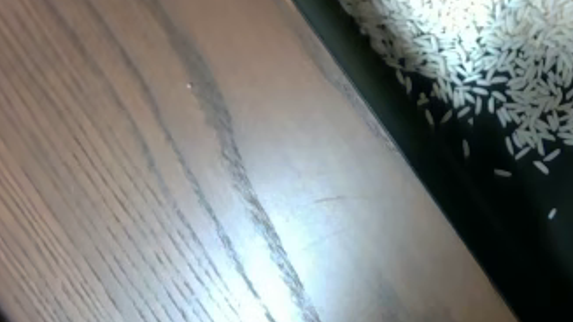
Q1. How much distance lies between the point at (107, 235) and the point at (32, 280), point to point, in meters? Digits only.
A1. 0.046

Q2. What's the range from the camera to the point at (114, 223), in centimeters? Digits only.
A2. 26.0

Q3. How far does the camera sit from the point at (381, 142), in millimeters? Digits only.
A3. 218

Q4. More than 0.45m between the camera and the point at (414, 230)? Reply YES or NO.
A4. NO

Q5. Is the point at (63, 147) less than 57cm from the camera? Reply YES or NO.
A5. YES

